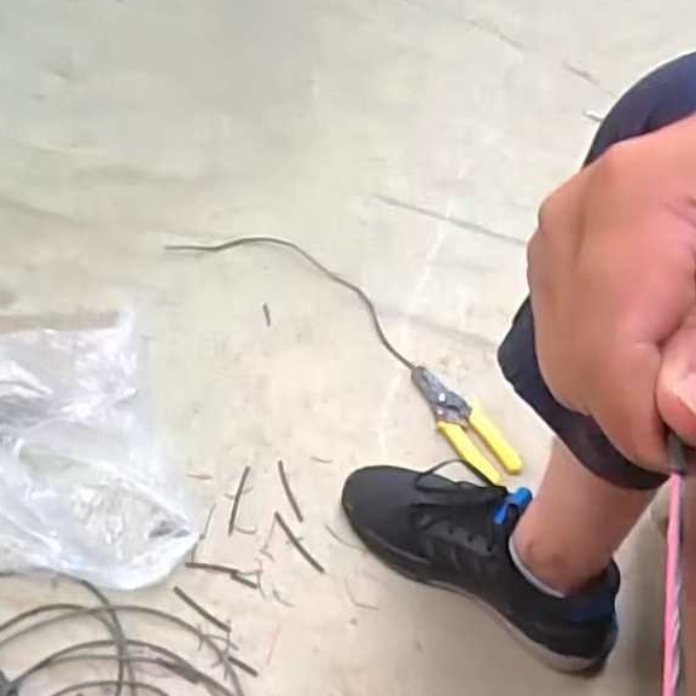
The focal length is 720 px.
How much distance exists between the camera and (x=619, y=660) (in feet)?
2.17

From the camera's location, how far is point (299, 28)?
1.28 metres

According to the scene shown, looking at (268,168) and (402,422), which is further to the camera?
(268,168)

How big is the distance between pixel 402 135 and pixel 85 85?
1.737 ft

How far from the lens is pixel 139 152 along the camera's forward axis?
105.8 cm

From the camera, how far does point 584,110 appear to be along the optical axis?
49.76 inches

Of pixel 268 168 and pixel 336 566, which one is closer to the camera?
pixel 336 566

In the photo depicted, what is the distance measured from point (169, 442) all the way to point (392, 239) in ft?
1.40

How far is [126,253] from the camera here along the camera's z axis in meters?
0.94

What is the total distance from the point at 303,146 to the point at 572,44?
0.60 meters

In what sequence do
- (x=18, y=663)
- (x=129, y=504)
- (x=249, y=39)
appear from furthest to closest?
(x=249, y=39)
(x=129, y=504)
(x=18, y=663)

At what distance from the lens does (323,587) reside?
0.70 m

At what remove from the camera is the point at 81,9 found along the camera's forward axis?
1357mm

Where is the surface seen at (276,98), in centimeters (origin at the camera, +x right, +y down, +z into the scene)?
(-11.6, -40.2, 115.5)

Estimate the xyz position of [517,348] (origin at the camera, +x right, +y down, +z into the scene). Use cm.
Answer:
(12.1, 0.0, 51.4)

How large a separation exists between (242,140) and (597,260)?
1009 mm

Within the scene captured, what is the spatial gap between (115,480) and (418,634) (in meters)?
0.33

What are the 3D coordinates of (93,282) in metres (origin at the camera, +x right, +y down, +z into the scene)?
(-0.326, -0.084, 0.915)

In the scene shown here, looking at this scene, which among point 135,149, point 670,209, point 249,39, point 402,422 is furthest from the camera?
point 249,39

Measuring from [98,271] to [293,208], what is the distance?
0.28 m

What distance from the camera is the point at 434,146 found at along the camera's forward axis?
1.18 m

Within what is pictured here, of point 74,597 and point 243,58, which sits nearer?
point 74,597

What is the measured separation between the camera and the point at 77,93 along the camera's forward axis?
116.7cm
